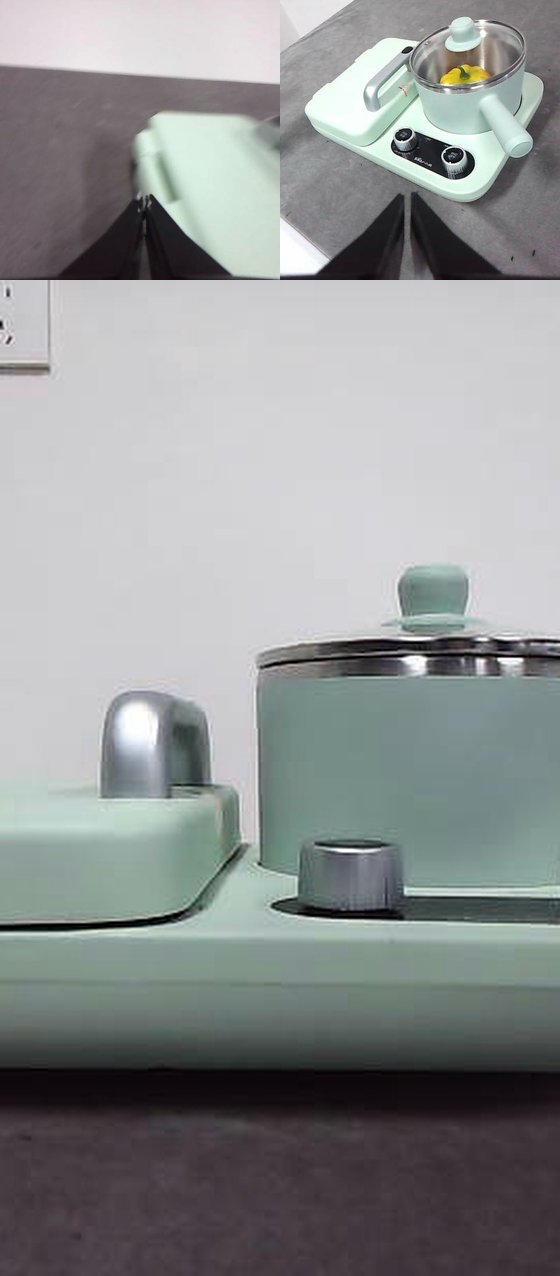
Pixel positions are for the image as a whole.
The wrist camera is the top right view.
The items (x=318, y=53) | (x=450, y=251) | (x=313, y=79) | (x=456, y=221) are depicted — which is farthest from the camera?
(x=318, y=53)

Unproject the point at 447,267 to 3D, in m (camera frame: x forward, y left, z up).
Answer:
(0.069, -0.007, -0.033)

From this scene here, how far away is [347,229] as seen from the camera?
39.6 cm

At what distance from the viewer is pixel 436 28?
73.9 cm

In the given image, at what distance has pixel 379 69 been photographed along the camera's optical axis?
0.492 meters

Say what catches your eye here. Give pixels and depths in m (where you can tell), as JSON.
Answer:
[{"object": "small steamer", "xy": [472, 98], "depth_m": 0.340}, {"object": "lid", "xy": [467, 49]}, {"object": "pumpkin", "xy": [466, 74], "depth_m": 0.399}]

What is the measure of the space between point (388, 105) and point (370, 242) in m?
0.365

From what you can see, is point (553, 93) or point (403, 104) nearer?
point (403, 104)

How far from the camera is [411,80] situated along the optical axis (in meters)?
0.459

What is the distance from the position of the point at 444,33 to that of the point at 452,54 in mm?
34

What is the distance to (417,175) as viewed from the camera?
367 mm

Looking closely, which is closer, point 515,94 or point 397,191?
point 515,94

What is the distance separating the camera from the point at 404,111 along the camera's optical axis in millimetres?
459

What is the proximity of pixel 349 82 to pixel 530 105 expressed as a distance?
31.2 centimetres

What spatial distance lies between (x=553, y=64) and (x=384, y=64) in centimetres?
32.7

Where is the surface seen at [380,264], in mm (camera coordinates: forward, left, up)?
(70, 10, -33)

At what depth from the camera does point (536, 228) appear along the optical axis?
0.343 m

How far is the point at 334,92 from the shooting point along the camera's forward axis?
0.483m
